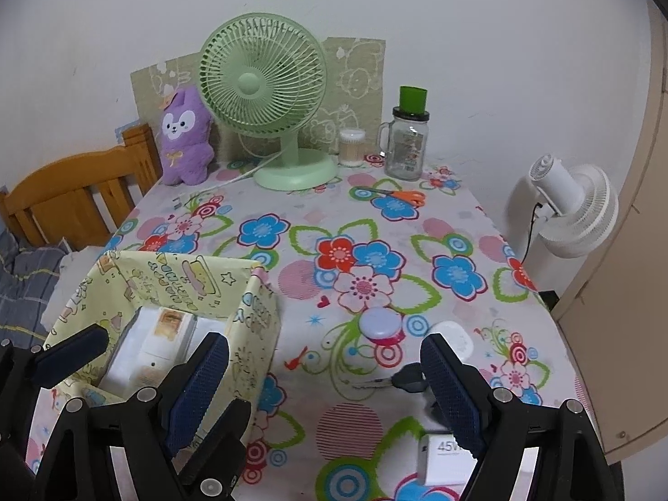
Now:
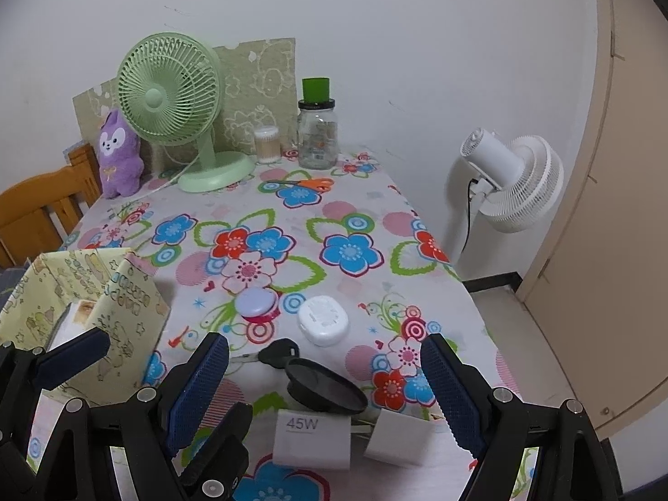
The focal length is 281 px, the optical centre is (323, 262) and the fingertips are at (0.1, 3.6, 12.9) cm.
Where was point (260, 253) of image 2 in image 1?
[372, 269]
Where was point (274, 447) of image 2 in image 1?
[426, 469]
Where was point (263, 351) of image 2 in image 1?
[396, 375]
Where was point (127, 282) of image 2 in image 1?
[258, 303]
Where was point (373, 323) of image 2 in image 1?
[487, 348]
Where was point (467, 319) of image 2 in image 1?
[554, 345]
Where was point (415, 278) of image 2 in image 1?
[515, 305]
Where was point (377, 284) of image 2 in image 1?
[485, 310]
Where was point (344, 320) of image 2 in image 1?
[471, 346]
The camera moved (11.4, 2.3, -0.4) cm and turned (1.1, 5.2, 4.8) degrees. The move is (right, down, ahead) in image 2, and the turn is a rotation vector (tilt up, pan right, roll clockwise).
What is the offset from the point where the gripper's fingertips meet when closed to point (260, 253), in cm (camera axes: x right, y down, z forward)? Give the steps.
Match in image 1: (372, 269)
Lens distortion: small
Corrected for the turn = (372, 269) rotated by (-1.1, -5.2, -4.8) degrees = (347, 271)
Parallax in x = 347 - 260 = 87 px
Pixels from centre = 347 - 323 = 24 px
Depth = (focal length * move right - pixels from centre * move ahead) / parallax = (281 * 11.4 - 24 * (-0.4)) / 87 = (3203.4 - (-9.6)) / 87 = 3213 / 87 = 36.9 cm
Right of the camera ≈ -8.5 cm
Down from the camera ≈ -1.1 cm
From the fingertips = (right, down, depth) - fingertips = (-8.5, -1.1, 36.9) - (0.1, 3.6, 12.9) = (-8.6, -4.7, 24.0) cm
Would the fingertips close on that exact spot? no
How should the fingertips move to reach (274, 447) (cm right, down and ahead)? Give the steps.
Match in image 1: (426, 469)
Lens distortion: too large to triangulate
Estimated depth ≈ 16.8 cm
Right of the camera ≈ -3.6 cm
Down from the camera ≈ 13.4 cm
From the fingertips = (right, down, depth) - fingertips = (-3.6, 13.4, 16.8) - (0.1, 3.6, 12.9) = (-3.7, 9.8, 3.9) cm
Would the fingertips close on that exact spot? no
